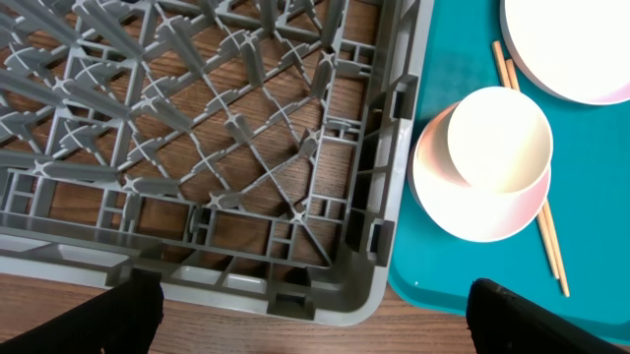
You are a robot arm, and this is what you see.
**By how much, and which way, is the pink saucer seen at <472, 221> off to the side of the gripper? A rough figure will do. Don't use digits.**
thirteen centimetres right

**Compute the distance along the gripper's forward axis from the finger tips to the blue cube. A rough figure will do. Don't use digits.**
blue cube not found

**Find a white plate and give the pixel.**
<570, 49>

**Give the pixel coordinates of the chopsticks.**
<546, 236>

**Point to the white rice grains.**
can't see any white rice grains

